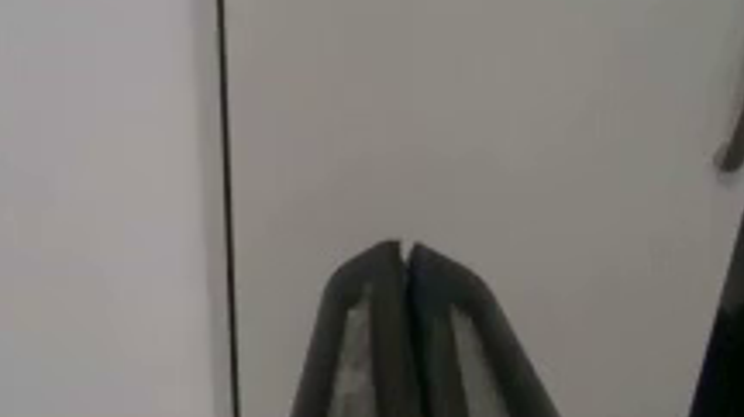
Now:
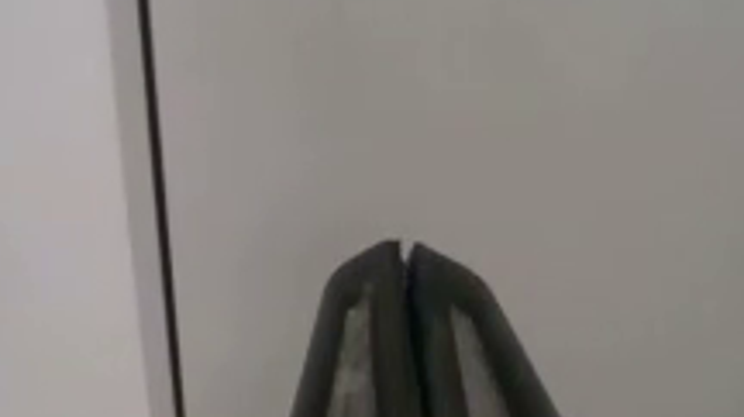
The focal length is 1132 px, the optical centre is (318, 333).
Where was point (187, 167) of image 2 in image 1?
[266, 416]
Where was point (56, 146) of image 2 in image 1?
[151, 306]
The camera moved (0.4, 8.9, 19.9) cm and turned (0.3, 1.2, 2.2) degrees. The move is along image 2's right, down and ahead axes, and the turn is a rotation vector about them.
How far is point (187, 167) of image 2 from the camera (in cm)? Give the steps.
Match in image 1: (266, 416)
Lens distortion: small
With the camera's turn undone = (266, 416) rotated by (-0.3, -1.2, -2.2) degrees = (246, 424)
Shift in y = 424 - 167 = 257 px
Pixels from centre = 424 - 333 = 91 px
Depth = (focal length * move down - pixels from centre * move ahead) / shift = (1132 * 8.9 - 91 * 19.9) / 257 = (10074.8 - 1810.9) / 257 = 8263.9 / 257 = 32.2 cm
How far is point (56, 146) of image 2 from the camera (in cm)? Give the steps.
Match in image 1: (151, 306)
Lens distortion: small
With the camera's turn undone = (151, 306) rotated by (-0.3, -1.2, -2.2) degrees = (126, 319)
Shift in y = 319 - 146 = 173 px
Pixels from centre = 319 - 333 = -14 px
Depth = (focal length * move down - pixels from centre * move ahead) / shift = (1132 * 8.9 - (-14) * 19.9) / 173 = (10074.8 - (-278.6)) / 173 = 10353.4 / 173 = 59.8 cm
